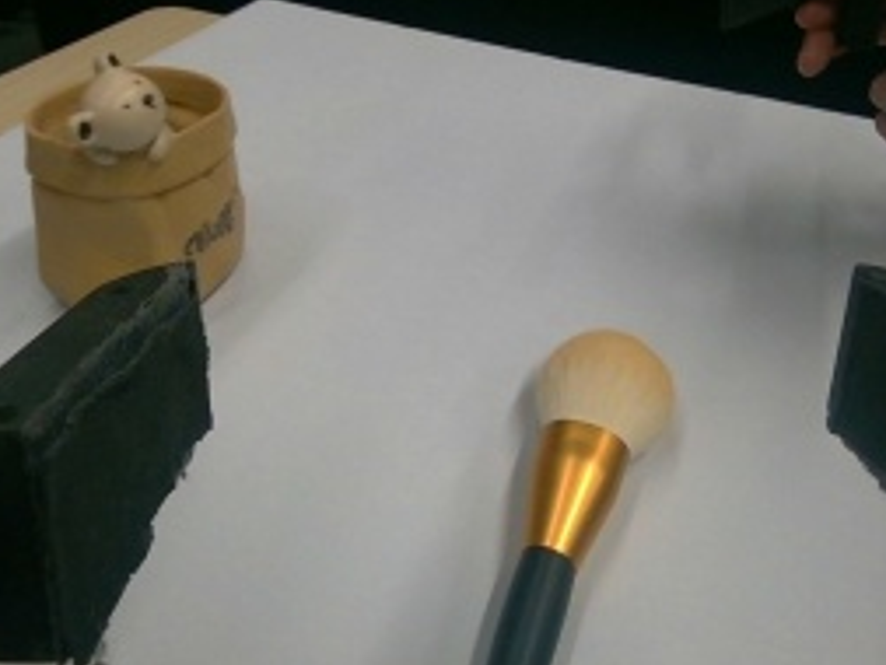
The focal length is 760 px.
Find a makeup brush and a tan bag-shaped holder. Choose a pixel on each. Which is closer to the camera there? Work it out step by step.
Makeup brush: pixel (576, 484), depth ≈ 23.2 cm
Tan bag-shaped holder: pixel (131, 183), depth ≈ 26.3 cm
Comparison: 23.2 < 26.3
Answer: makeup brush
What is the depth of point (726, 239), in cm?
38.4
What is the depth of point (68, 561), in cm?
6.4
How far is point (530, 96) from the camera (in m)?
0.50
